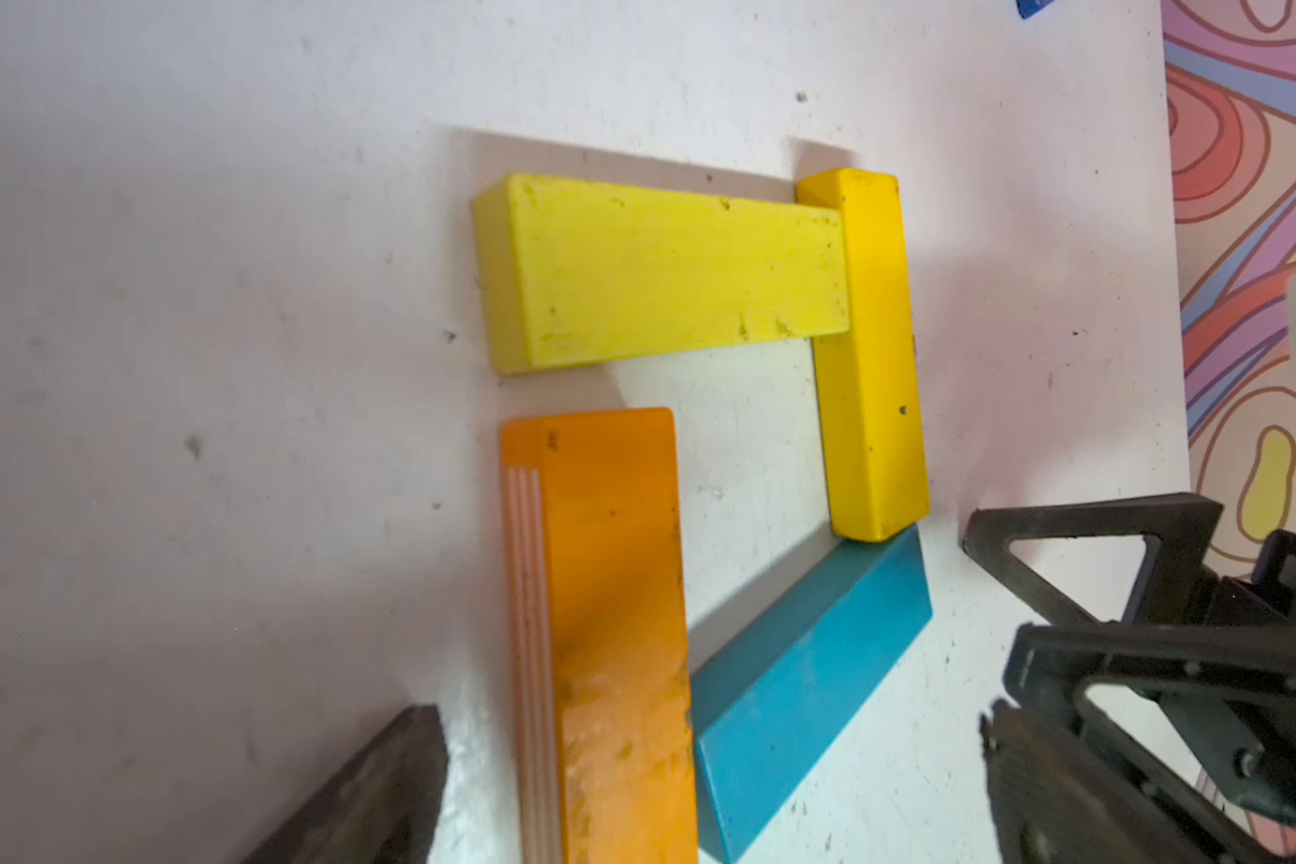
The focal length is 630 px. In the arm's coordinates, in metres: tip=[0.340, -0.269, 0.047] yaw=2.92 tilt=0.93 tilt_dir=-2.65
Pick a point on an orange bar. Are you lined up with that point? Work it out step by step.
Orange bar: pixel (614, 663)
Where the gripper would land if it went straight down: (631, 707)
Offset right in the image: about -0.003 m
Offset up in the image: about 0.008 m
Image right, in the arm's axes = (cos(yaw), sin(yaw)) = (cos(2.92), sin(2.92)) = (-0.976, 0.220)
Image up, in the arm's axes = (-sin(yaw), cos(yaw)) = (-0.220, -0.976)
Move = offset right * image right + offset up * image up = -0.003 * (-0.976, 0.220) + 0.008 * (-0.220, -0.976) = (0.001, -0.008) m
New position = tip + move = (0.340, -0.269) + (0.001, -0.008) = (0.341, -0.277) m
Distance to move = sqrt(0.001^2 + (-0.008)^2) = 0.008 m
Lined up (within 0.02 m)? 0.008 < 0.02, so yes
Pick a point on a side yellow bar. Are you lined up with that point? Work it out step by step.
Side yellow bar: pixel (866, 361)
Where the gripper would land if it went straight down: (631, 707)
Offset right in the image: about 0.072 m
Offset up in the image: about 0.062 m
Image right, in the arm's axes = (cos(yaw), sin(yaw)) = (cos(2.92), sin(2.92)) = (-0.976, 0.220)
Image up, in the arm's axes = (-sin(yaw), cos(yaw)) = (-0.220, -0.976)
Move = offset right * image right + offset up * image up = 0.072 * (-0.976, 0.220) + 0.062 * (-0.220, -0.976) = (-0.084, -0.045) m
New position = tip + move = (0.340, -0.269) + (-0.084, -0.045) = (0.256, -0.314) m
Distance to move = sqrt((-0.084)^2 + (-0.045)^2) = 0.095 m
Lined up (within 0.02 m)? 0.095 >= 0.02, so no
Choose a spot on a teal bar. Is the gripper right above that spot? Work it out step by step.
Teal bar: pixel (808, 683)
Where the gripper would land if it went straight down: (631, 707)
Offset right in the image: about 0.049 m
Offset up in the image: about -0.007 m, after correcting for the viewing angle (in raw pixels, the point is above the landing spot)
Image right, in the arm's axes = (cos(yaw), sin(yaw)) = (cos(2.92), sin(2.92)) = (-0.976, 0.220)
Image up, in the arm's axes = (-sin(yaw), cos(yaw)) = (-0.220, -0.976)
Move = offset right * image right + offset up * image up = 0.049 * (-0.976, 0.220) + (-0.007) * (-0.220, -0.976) = (-0.046, 0.018) m
New position = tip + move = (0.340, -0.269) + (-0.046, 0.018) = (0.294, -0.251) m
Distance to move = sqrt((-0.046)^2 + 0.018^2) = 0.049 m
Lined up (within 0.02 m)? 0.049 >= 0.02, so no
